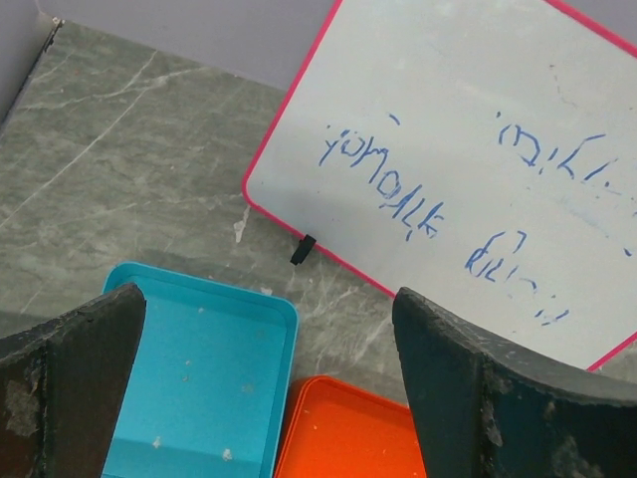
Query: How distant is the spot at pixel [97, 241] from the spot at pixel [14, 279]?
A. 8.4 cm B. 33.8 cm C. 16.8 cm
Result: A
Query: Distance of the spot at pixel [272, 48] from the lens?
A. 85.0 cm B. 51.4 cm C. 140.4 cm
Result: B
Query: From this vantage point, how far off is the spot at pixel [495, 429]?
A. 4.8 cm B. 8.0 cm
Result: B
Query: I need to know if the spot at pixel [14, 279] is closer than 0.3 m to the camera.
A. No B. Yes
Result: A
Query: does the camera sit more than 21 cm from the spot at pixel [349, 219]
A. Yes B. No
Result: A
